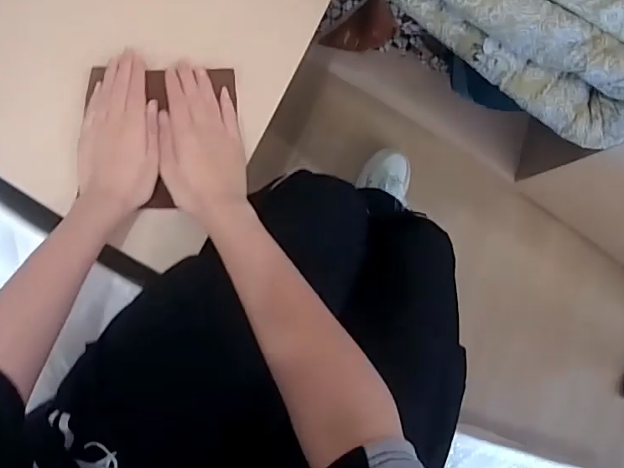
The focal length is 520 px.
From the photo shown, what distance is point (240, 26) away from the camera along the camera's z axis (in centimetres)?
51.7

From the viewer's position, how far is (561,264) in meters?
1.198

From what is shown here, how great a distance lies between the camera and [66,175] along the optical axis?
0.464 meters

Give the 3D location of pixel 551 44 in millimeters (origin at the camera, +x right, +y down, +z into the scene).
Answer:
(331, -225, 602)

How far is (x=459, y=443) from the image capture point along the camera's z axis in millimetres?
591

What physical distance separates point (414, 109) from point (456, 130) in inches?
4.53

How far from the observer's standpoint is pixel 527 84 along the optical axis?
26.63 inches

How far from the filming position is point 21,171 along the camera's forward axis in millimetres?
457

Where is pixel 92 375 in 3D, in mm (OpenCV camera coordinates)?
(-178, 129, 402)

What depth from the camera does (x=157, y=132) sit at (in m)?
0.478

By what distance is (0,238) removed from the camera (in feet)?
1.466

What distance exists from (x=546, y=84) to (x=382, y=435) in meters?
0.559

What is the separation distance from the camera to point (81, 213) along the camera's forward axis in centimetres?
41.3

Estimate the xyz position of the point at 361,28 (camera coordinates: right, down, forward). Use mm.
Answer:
(97, -351, 850)
